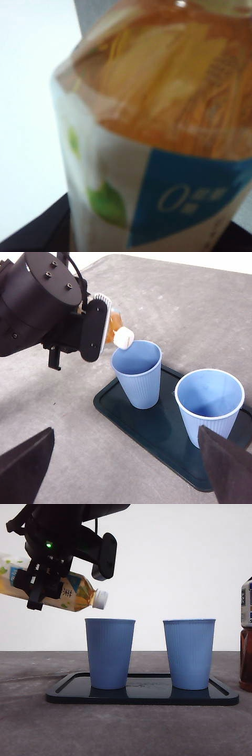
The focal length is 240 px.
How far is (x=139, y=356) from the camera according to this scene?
421 millimetres

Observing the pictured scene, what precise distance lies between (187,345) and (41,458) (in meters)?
0.478

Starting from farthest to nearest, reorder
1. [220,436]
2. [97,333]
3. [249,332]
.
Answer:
[249,332] → [97,333] → [220,436]

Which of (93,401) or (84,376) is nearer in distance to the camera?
(93,401)

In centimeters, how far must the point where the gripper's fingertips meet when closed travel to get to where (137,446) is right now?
28.7

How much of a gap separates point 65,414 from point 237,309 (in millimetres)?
474

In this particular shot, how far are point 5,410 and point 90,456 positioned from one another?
9.59 inches

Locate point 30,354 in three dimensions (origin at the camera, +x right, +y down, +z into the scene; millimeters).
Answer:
(-259, -63, 641)

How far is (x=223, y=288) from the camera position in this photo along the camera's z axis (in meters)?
0.655

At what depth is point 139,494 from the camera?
34.6cm

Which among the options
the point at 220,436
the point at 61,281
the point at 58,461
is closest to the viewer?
the point at 220,436

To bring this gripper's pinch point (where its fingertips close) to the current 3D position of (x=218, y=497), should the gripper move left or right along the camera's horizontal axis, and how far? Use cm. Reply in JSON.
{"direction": "right", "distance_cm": 3.9}

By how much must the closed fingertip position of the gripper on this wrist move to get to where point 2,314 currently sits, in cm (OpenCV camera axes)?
(-11.8, -9.0, 10.2)

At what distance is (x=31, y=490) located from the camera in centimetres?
9.9

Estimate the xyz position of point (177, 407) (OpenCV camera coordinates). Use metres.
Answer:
(0.093, 0.054, 0.427)

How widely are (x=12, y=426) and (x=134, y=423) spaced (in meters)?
0.252

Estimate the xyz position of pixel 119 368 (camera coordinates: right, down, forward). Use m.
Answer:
(-0.010, -0.017, 0.407)

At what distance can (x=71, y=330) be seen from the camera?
0.274 metres

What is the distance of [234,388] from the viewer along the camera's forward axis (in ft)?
1.029

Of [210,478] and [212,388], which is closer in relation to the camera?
[210,478]

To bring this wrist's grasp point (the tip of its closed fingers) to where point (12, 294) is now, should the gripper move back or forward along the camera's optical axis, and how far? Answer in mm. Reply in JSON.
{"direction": "forward", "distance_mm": 92}

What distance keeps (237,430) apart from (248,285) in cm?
44.9

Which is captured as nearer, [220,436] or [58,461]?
[220,436]

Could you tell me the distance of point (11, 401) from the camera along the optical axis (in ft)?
1.751

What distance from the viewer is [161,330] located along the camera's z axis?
592 mm

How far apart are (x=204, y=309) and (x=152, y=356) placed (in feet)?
0.973

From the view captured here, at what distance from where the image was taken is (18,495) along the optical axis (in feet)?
0.294
